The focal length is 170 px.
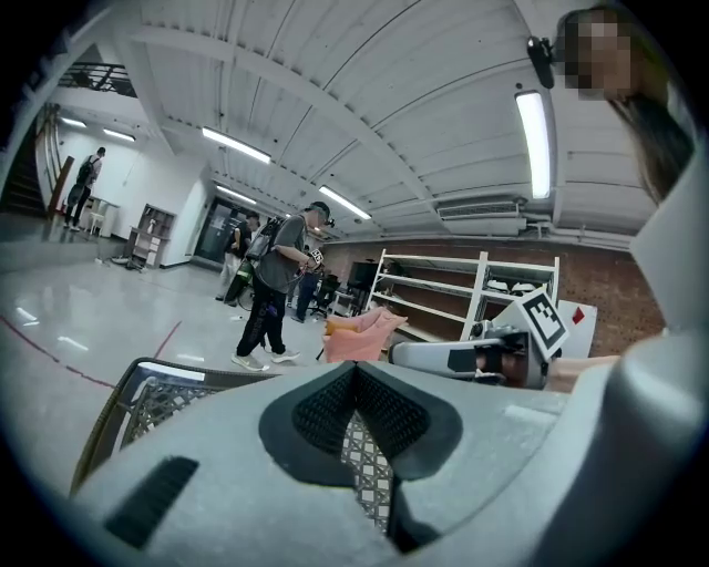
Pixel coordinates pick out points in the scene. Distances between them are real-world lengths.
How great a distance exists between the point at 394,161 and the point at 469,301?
2583mm

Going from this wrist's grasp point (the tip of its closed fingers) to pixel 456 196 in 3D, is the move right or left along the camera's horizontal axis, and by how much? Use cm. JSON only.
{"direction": "right", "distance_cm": 162.8}

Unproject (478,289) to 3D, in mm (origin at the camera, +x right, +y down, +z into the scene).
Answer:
(1718, 140, 2029)

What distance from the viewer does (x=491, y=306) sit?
2.274m

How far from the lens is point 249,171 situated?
3.332 meters

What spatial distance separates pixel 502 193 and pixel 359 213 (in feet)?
8.610

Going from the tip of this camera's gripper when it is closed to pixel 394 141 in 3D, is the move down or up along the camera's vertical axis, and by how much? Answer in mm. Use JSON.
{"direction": "up", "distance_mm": 1876}

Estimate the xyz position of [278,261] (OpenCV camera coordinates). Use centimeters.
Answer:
(-59.8, -13.9, 123.8)

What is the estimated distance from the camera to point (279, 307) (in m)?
1.403

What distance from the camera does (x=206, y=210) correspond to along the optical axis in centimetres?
429.3

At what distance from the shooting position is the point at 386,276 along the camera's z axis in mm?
3437

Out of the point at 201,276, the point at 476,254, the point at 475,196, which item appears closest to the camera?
the point at 475,196

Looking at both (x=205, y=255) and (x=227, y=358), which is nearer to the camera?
(x=227, y=358)

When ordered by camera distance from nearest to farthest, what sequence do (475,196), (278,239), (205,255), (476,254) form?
(278,239) → (475,196) → (476,254) → (205,255)

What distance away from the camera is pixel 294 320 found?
10.506ft

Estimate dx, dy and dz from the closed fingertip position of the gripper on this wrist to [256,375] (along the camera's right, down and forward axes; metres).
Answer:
(-0.300, 0.233, 0.303)

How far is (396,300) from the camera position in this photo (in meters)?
3.155

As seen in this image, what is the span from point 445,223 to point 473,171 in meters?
1.116

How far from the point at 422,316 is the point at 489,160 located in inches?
110.11

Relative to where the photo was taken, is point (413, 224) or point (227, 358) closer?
point (227, 358)

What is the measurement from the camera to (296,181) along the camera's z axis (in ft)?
11.010

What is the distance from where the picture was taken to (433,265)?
10.138 feet

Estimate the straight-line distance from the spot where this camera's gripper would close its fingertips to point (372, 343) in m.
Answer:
1.564

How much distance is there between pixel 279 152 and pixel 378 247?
11.481 ft

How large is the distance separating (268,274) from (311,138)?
2.301 metres

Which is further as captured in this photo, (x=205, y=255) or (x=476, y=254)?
(x=205, y=255)

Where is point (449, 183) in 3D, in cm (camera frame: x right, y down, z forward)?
(146.7, -150.5, 219.4)
